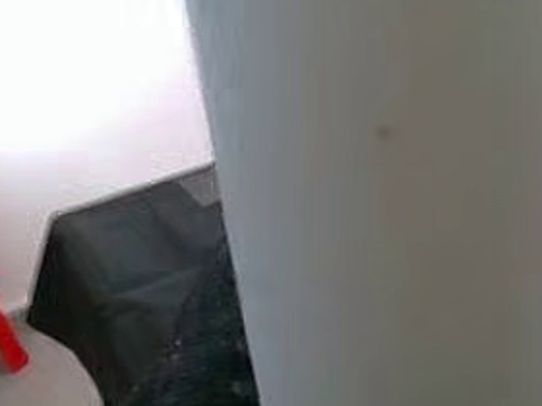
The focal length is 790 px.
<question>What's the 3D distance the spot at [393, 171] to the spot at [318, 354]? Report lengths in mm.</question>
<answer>Around 14 mm.</answer>
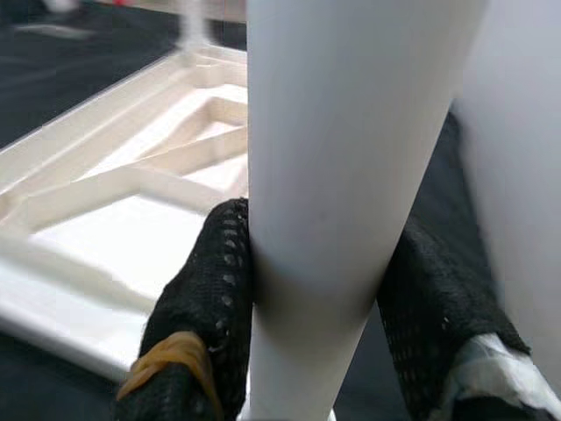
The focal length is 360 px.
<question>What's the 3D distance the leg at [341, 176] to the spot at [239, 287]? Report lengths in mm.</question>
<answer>Around 27 mm.</answer>
